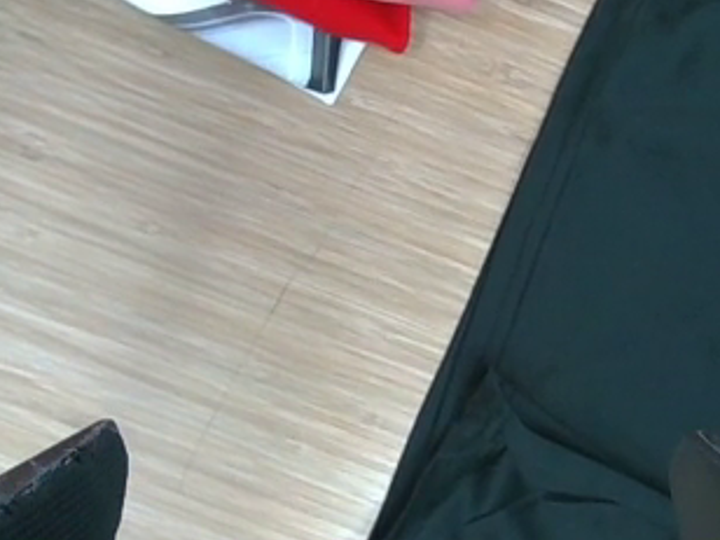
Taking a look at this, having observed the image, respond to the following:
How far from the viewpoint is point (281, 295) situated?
402mm

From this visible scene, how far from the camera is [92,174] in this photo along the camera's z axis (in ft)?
1.339

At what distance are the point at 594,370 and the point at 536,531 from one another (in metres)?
0.075

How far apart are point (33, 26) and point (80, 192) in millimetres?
75

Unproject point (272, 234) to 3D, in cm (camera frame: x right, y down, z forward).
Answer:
(-3.7, -1.4, 40.4)

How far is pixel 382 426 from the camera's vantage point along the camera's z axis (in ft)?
1.298

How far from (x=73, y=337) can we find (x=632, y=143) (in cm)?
25.7

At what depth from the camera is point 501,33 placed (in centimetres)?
40.9

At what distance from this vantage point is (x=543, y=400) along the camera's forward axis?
15.46 inches

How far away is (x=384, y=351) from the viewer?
398 millimetres

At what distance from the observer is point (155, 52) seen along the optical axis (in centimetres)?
41.2

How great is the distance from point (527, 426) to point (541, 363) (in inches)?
1.11

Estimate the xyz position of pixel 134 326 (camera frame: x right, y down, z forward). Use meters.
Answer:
(-0.096, 0.025, 0.402)

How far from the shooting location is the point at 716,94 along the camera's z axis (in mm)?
403

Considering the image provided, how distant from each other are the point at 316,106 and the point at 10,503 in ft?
1.035

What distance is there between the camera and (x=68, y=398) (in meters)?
0.400

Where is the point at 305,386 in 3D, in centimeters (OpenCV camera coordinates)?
(-2.3, 5.1, 39.8)

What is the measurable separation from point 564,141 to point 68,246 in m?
0.220
